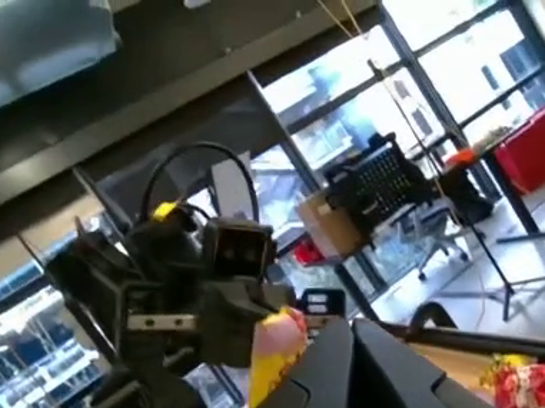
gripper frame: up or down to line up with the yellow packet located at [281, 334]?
down
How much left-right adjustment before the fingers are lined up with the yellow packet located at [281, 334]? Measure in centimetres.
2.7 centimeters to the left
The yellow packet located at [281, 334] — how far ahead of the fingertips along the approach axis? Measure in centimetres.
~13.5 centimeters
